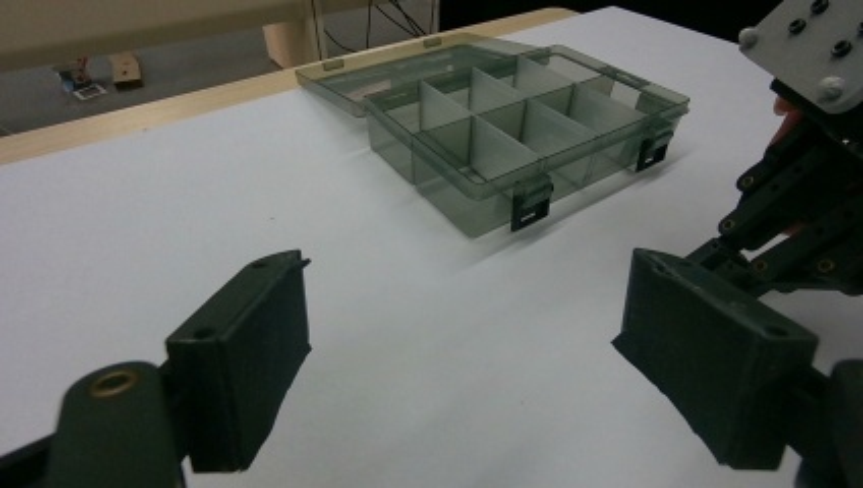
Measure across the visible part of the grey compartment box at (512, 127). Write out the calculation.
Actual size: about 22.3 cm
Edges: (378, 152), (684, 96)
Size in the image = sqrt((684 - 378)^2 + (152 - 96)^2) = 311 px
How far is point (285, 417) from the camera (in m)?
0.182
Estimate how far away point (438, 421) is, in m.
0.182
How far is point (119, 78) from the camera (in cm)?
190.0
